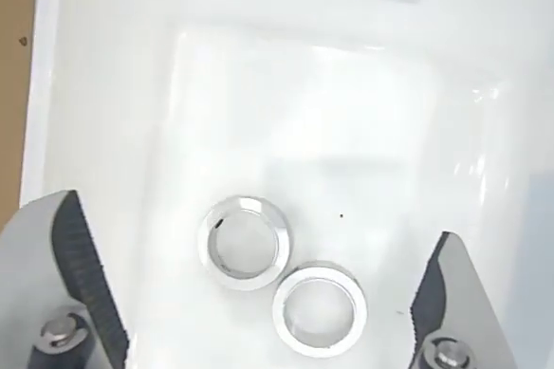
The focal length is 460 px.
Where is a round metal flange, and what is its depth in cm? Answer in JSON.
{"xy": [256, 207], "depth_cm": 24.0}
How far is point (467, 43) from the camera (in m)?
0.217
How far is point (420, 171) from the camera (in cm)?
22.9
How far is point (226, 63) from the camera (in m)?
0.239
